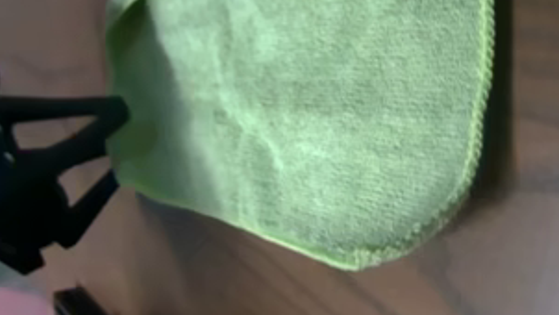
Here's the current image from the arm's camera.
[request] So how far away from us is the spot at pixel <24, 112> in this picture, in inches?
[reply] Its depth is about 13.8 in.
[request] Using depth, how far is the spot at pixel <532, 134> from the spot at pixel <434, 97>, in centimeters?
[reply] About 3.6 cm, straight-line.
